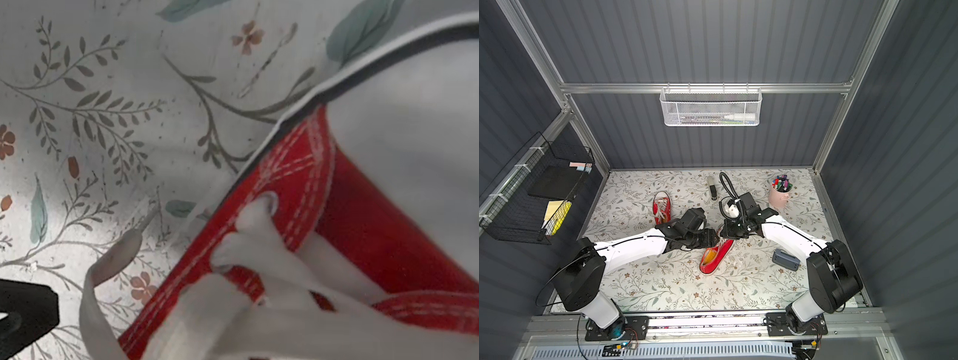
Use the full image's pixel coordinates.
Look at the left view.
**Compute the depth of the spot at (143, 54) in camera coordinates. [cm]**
Estimated at 20.7 cm.

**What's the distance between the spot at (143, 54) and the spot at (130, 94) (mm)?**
16 mm or so.

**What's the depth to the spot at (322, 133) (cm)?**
Maybe 17.1 cm.

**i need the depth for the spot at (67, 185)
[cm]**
22.3 cm or so.

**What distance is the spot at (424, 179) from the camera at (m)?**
Roughly 0.164 m from the viewpoint.

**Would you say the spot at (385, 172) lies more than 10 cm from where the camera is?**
Yes

